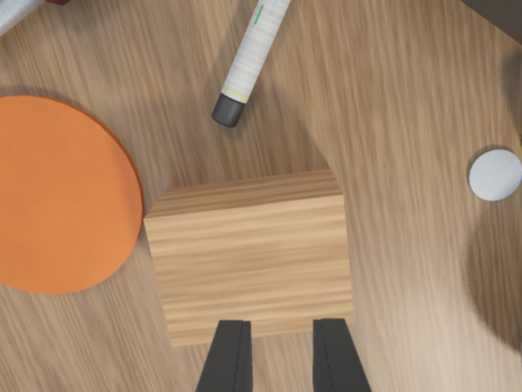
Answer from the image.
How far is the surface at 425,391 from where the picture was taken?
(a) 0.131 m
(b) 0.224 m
(b)
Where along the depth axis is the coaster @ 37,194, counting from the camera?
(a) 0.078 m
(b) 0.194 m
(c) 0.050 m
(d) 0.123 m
(b)
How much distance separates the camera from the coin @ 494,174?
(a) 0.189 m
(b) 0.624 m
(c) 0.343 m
(a)
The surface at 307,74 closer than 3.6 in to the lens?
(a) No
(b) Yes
(a)
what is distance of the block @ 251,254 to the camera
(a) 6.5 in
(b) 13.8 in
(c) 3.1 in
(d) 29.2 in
(a)
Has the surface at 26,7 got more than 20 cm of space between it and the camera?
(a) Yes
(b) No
(b)
